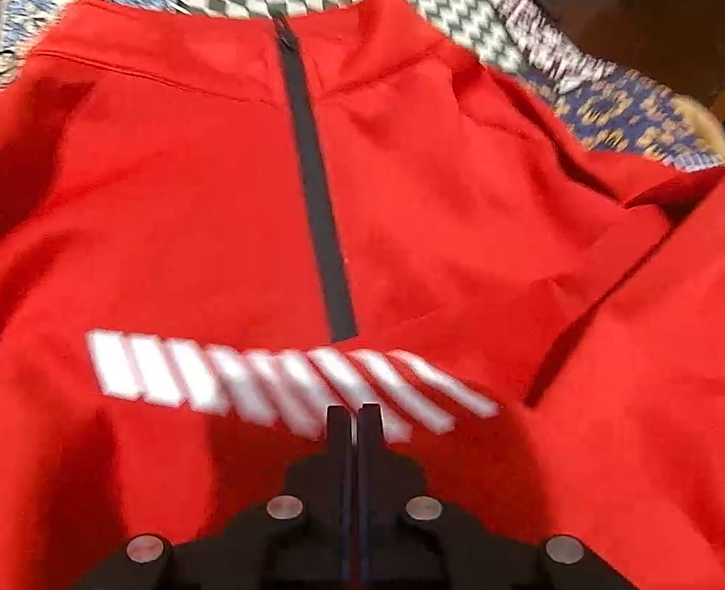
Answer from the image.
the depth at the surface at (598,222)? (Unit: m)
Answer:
The depth is 0.191 metres.
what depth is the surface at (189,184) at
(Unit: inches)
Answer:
6.3 inches from the camera.
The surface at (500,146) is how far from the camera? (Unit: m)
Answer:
It's 0.224 metres away.
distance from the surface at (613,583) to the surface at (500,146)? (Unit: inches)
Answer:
Around 8.4 inches, point to point.
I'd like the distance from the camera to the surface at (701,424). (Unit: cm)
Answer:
It's 13.0 centimetres away.
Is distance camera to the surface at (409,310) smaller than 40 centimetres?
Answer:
yes
